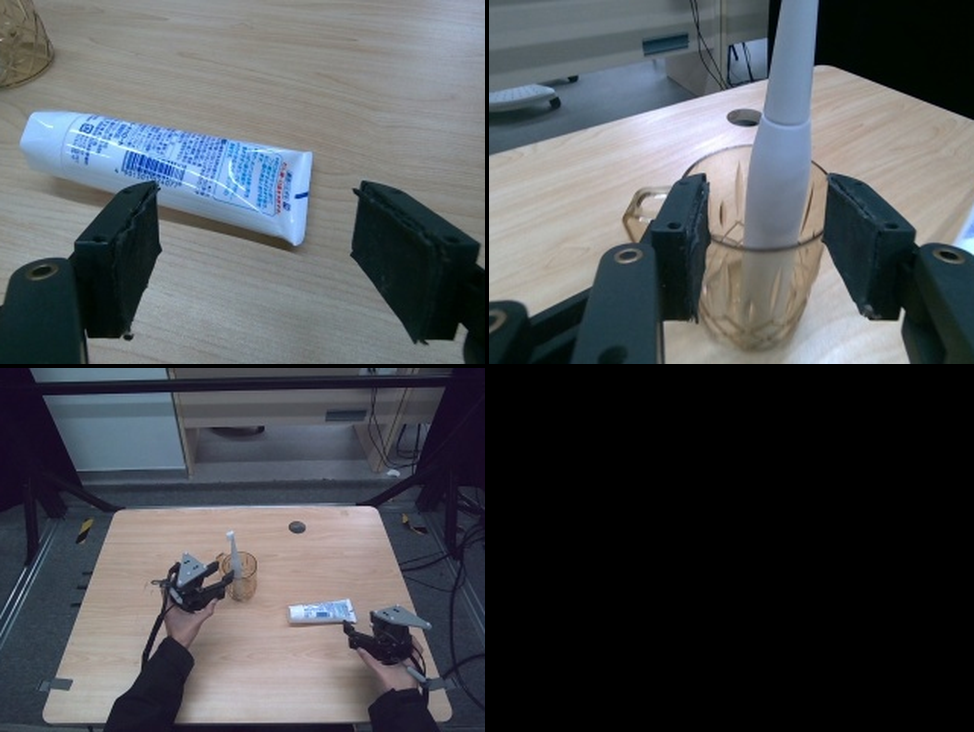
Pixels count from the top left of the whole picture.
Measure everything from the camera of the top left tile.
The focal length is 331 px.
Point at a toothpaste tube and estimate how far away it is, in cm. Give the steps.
Position in the image: (173, 172)
Edge pixels: (21, 150), (308, 199)
Size in pixels = √((308 - 21)² + (199 - 150)²) = 291 px
Physical size ≈ 15.4 cm
Distance = focal length · physical size / size in pixels = 331 · 15.4 / 291 = 17.5 cm
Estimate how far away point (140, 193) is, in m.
0.093
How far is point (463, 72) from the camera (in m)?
0.249
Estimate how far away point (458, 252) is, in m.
0.066
